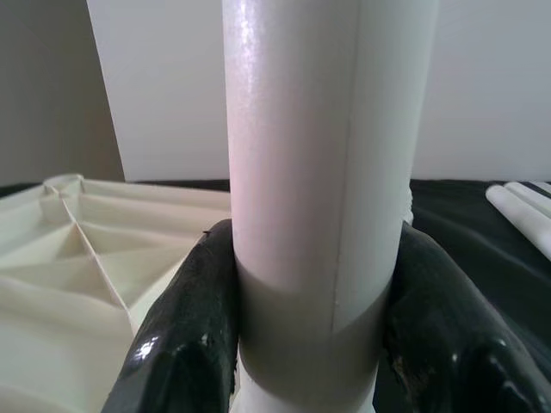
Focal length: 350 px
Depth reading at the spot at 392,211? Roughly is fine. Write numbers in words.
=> six centimetres
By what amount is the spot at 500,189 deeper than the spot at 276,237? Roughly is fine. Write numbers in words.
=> thirty-seven centimetres
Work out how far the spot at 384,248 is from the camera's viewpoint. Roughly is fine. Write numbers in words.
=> six centimetres
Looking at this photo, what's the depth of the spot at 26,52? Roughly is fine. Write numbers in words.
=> eighty-one centimetres
